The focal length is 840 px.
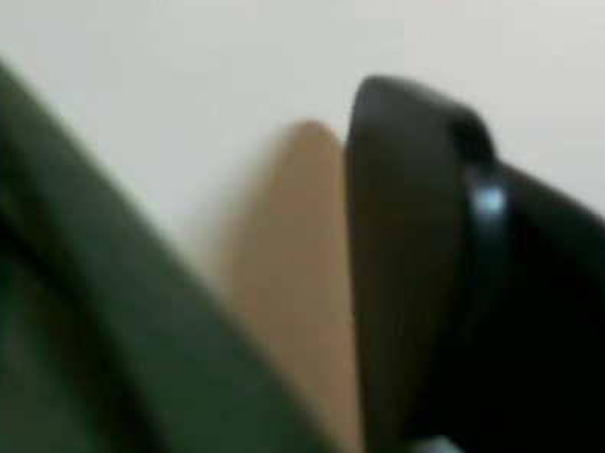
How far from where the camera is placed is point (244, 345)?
11.5 cm

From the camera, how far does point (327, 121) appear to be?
0.410 ft

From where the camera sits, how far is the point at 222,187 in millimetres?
126

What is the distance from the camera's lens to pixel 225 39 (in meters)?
0.129

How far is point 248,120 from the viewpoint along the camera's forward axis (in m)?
0.127

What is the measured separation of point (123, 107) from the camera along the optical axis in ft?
0.425

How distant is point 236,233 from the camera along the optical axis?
124mm

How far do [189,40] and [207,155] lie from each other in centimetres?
1.9

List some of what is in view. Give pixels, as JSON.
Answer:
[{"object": "sleeve", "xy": [101, 426]}]

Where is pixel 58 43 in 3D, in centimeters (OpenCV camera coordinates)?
(-4.0, -3.0, 13.3)

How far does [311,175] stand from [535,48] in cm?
3.5

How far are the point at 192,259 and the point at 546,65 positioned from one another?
56 millimetres

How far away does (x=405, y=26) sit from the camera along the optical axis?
125 millimetres

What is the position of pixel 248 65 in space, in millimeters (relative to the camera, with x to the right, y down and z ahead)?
(-9, -25, 128)
